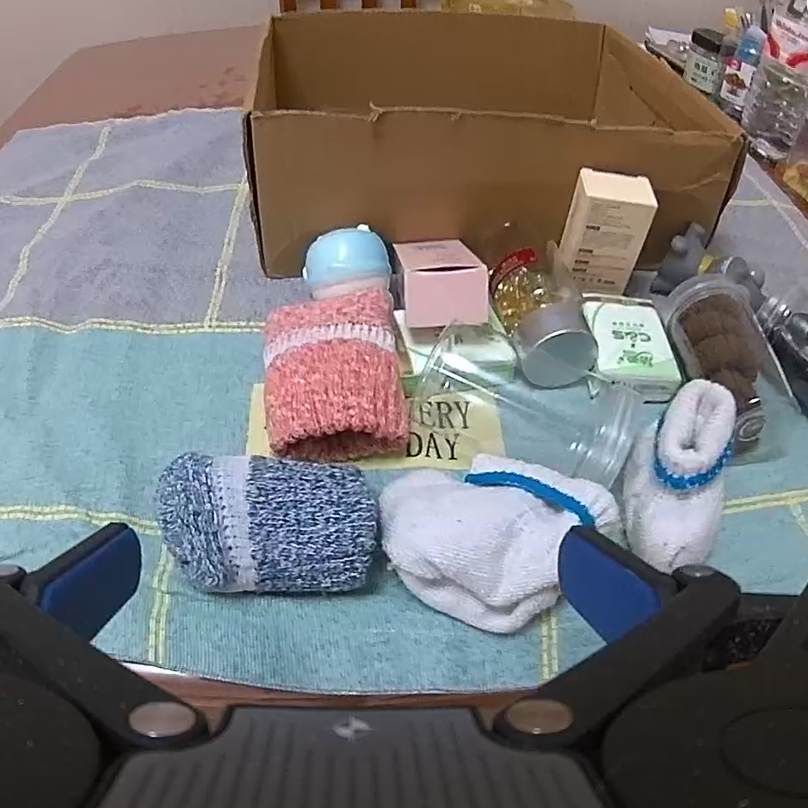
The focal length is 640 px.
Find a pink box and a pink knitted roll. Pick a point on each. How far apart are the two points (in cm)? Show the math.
Pink box: at (441, 274), depth ≈ 28.5 cm
Pink knitted roll: at (331, 384), depth ≈ 26.9 cm
Offset across the image ≈ 6.9 cm
Depth offset = 28.5 - 26.9 = 1.6 cm
Distance = √(offset across the image² + depth offset²) = √(6.9² + 1.6²) = 7.1 cm
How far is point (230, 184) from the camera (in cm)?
45.2
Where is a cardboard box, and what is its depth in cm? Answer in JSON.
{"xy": [412, 123], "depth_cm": 29.9}
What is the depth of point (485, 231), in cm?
35.1
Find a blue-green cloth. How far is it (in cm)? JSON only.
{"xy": [73, 329], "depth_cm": 34.4}
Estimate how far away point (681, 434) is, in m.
0.216
